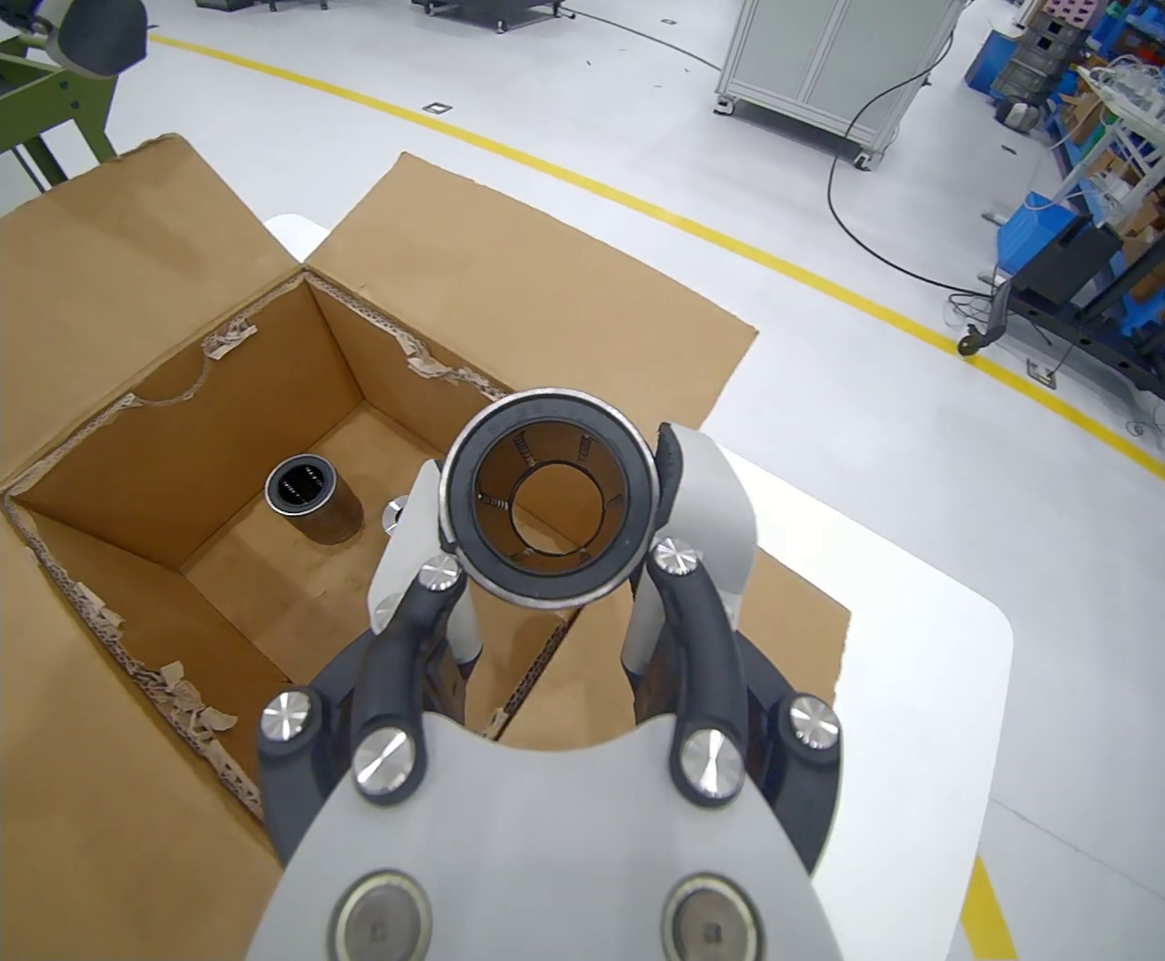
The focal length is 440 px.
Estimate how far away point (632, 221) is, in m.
1.730
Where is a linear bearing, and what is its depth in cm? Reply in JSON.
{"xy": [491, 556], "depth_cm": 9.5}
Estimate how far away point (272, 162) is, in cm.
173.3
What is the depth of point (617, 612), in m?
0.213
